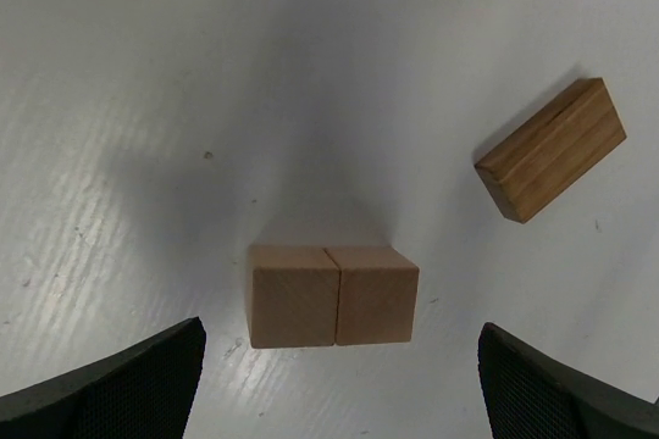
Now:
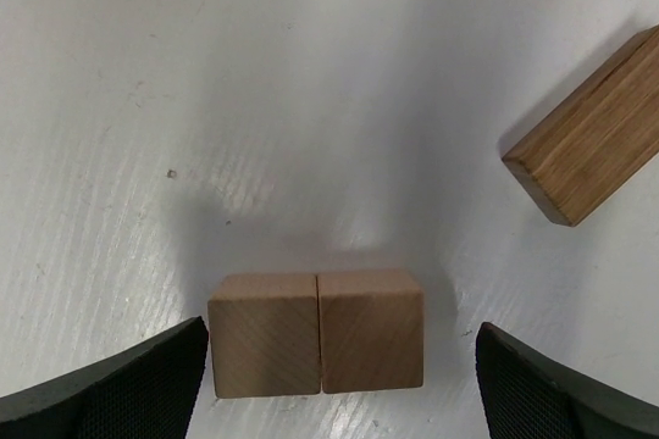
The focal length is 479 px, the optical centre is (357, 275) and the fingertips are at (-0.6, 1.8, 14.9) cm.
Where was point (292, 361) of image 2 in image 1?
[315, 320]
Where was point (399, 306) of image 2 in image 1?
[401, 280]
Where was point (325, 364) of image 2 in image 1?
[340, 322]
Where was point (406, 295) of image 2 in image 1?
[407, 271]
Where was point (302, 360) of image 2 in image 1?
[323, 319]
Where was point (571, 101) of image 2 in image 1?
[530, 128]
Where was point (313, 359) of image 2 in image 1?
[331, 319]
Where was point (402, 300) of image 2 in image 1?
[403, 275]
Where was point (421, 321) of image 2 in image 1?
[415, 292]
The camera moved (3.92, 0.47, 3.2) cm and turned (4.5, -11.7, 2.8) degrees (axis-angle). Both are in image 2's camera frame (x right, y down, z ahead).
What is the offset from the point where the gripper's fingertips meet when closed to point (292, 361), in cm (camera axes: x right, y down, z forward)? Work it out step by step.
Match in image 1: (315, 320)
Lens distortion: small
Without the rotation = (315, 320) rotated by (-4.5, 11.7, -2.8) degrees = (416, 358)
Parallax in x = 416 - 292 = 124 px
Pixels from centre = 416 - 357 = 59 px
Depth = (focal length · move right - pixels from centre · move ahead) / parallax = (479 · 3.92 - 59 · 3.2) / 124 = (1877.68 - 188.8) / 124 = 1688.88 / 124 = 13.6 cm
Right of the camera = (x - centre x) · depth / focal length = (292 - 357) · 13.6 / 479 = -1.8 cm
Down from the camera = (y - centre y) · depth / focal length = (361 - 275) · 13.6 / 479 = 2.4 cm
Offset = (right, down, depth) - fingertips = (-1.8, 2.4, 13.6) - (-0.6, 1.8, 14.9) = (-1.2, 0.6, -1.3) cm
Between the fingers? yes
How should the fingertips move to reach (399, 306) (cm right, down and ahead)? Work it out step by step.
Match in image 1: (401, 280)
Lens distortion: small
Without the rotation = (401, 280) rotated by (-4.5, 11.7, -2.8) degrees = (505, 314)
Parallax in x = 505 - 399 = 106 px
Pixels from centre = 505 - 357 = 148 px
Depth = (focal length · move right - pixels from centre · move ahead) / parallax = (479 · 3.92 - 148 · 3.2) / 106 = (1877.68 - 473.6) / 106 = 1404.08 / 106 = 13.2 cm
Right of the camera = (x - centre x) · depth / focal length = (399 - 357) · 13.2 / 479 = 1.2 cm
Down from the camera = (y - centre y) · depth / focal length = (306 - 275) · 13.2 / 479 = 0.9 cm
Offset = (right, down, depth) - fingertips = (1.2, 0.9, 13.2) - (-0.6, 1.8, 14.9) = (1.8, -0.9, -1.7) cm
Between the fingers? no
